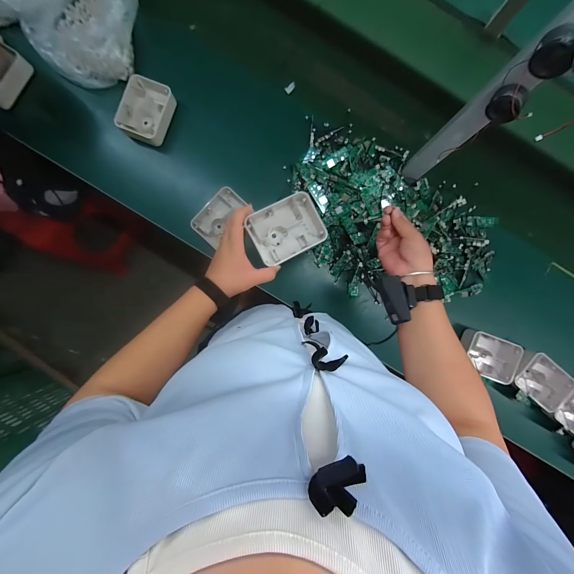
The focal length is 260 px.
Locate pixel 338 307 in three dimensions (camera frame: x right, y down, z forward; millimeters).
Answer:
(144, 57, 735)

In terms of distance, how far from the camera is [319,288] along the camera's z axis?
2.444 feet

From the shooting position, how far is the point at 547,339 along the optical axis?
70.6 cm

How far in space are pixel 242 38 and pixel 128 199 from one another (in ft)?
1.55

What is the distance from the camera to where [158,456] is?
0.17m

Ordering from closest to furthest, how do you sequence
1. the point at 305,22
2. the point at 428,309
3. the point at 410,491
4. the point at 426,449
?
the point at 410,491 → the point at 426,449 → the point at 428,309 → the point at 305,22

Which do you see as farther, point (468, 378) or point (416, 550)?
point (468, 378)

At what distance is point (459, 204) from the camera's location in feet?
1.92

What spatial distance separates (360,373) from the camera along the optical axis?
259 millimetres

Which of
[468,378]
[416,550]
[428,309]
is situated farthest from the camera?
[428,309]

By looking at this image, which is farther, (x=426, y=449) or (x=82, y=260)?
(x=82, y=260)

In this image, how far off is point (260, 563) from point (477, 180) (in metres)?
0.78

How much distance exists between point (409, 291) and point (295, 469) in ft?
0.97

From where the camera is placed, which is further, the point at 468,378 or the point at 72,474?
the point at 468,378

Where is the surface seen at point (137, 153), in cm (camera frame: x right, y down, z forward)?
(-37.2, -33.2, 65.5)

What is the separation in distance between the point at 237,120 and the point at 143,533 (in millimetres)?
750

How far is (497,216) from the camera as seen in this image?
656 mm

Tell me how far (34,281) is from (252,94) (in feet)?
3.96

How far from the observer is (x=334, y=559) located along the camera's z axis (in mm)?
146

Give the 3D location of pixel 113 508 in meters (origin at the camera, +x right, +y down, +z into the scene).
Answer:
(-0.099, 0.126, 0.150)

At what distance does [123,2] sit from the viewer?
0.55m

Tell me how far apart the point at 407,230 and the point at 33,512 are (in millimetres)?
494

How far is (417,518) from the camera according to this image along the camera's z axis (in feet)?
0.56
